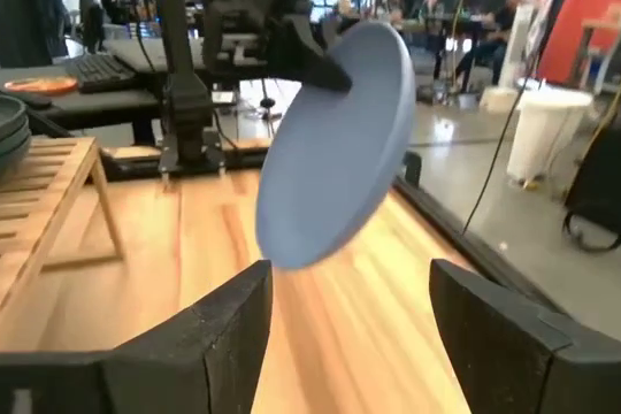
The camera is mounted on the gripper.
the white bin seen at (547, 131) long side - 75.2 centimeters
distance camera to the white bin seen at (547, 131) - 262.8 centimeters
